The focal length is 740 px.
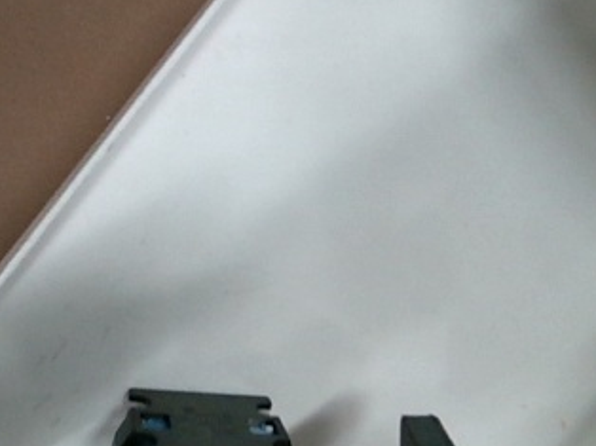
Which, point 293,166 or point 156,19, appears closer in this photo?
point 293,166

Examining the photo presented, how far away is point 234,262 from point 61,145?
9.5cm

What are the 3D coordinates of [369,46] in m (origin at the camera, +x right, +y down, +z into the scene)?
(0.015, -0.037, 0.152)

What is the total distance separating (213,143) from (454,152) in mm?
54

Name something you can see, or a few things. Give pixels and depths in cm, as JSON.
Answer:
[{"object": "white drawer floor", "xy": [477, 200], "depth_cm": 17.0}]

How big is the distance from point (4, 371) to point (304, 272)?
0.222 feet

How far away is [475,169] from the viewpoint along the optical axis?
16.7 centimetres

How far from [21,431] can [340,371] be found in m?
0.072

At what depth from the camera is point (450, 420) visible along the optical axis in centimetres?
18.6

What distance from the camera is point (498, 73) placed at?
0.529 ft

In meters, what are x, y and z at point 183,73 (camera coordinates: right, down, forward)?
(-0.023, -0.030, 0.144)

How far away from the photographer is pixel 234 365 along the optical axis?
167 millimetres

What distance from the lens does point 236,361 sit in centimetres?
16.7

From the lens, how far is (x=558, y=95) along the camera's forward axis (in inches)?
6.54

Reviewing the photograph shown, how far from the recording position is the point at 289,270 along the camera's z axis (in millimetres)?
163

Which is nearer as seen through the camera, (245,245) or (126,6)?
(245,245)

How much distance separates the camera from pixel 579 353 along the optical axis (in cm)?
18.8
